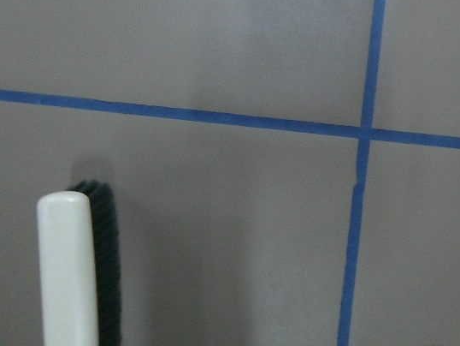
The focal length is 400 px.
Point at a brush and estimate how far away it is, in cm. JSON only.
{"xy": [77, 217], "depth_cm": 29.0}
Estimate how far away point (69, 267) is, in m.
0.29
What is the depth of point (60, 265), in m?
0.29
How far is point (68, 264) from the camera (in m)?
0.29
